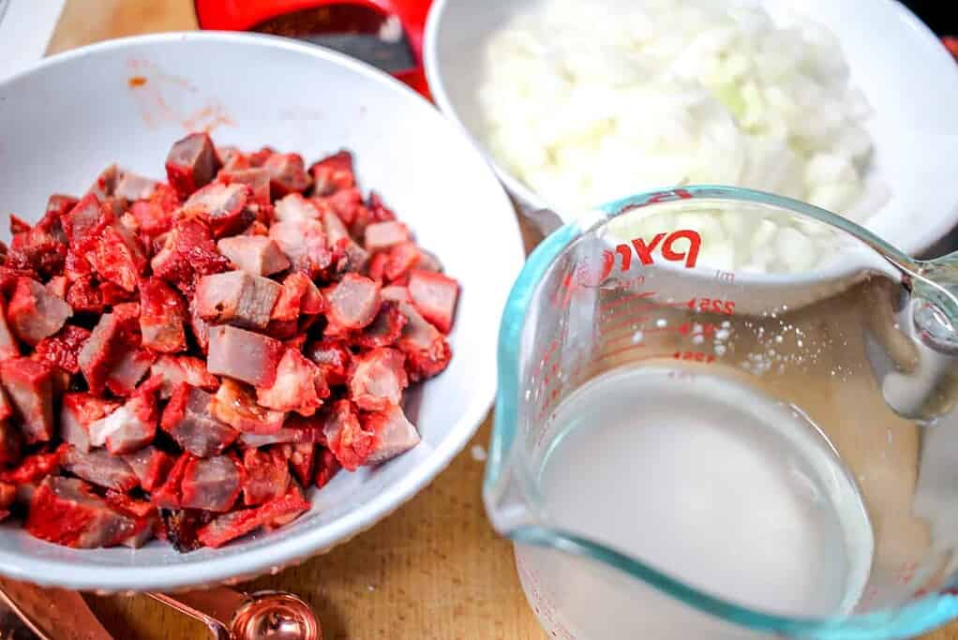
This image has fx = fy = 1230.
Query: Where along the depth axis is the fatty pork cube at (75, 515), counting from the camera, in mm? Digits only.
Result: 246
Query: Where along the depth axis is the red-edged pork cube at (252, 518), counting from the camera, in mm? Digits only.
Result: 256
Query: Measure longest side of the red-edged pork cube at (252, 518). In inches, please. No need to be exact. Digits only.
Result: 1
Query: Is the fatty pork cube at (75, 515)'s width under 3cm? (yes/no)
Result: yes
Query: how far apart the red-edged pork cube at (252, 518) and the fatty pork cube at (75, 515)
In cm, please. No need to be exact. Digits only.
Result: 4
